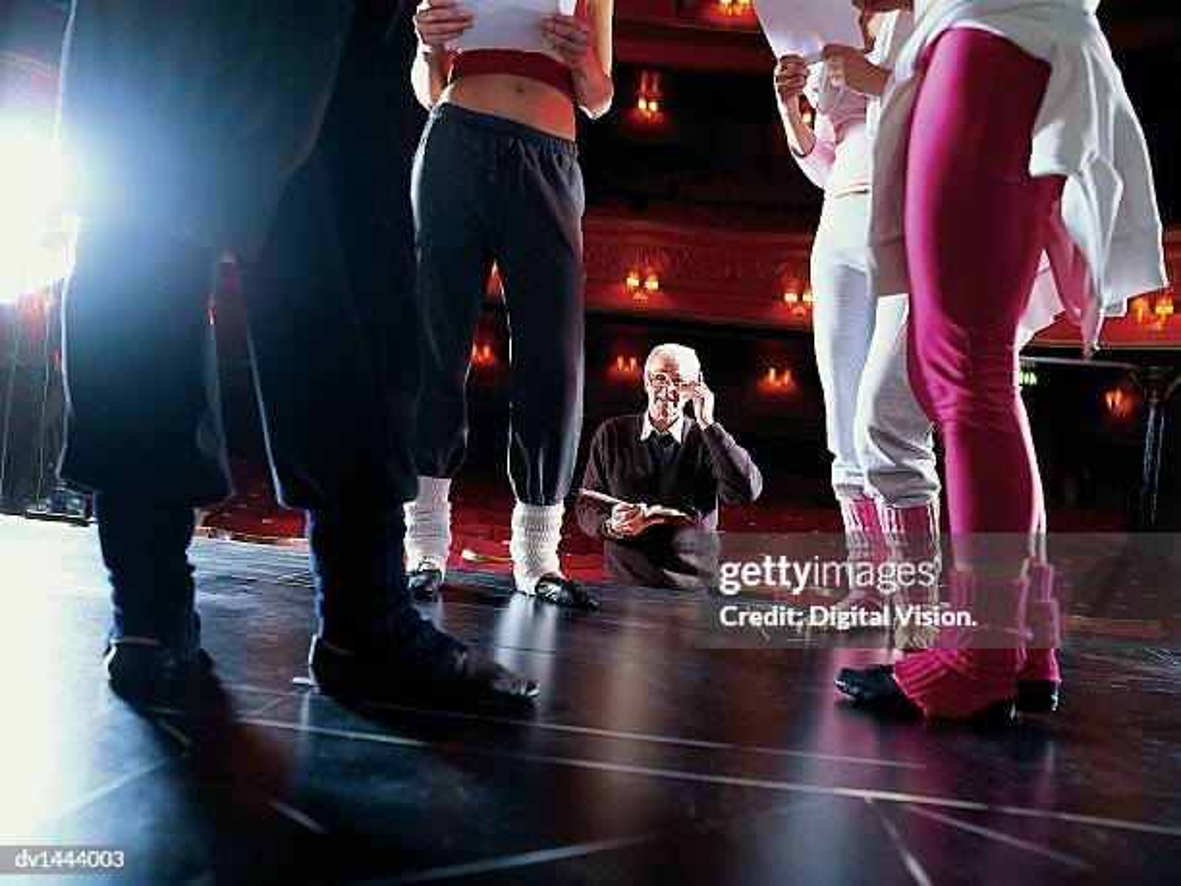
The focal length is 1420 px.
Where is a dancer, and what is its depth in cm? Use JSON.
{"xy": [863, 319], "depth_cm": 263.3}
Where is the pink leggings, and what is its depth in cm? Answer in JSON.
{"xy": [975, 269], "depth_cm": 191.9}
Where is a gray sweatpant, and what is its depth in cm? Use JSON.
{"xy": [539, 282], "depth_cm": 267.0}
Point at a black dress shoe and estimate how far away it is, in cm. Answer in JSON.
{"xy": [415, 676], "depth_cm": 183.4}
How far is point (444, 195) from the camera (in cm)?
262.8
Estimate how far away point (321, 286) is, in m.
1.80
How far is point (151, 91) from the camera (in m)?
1.74
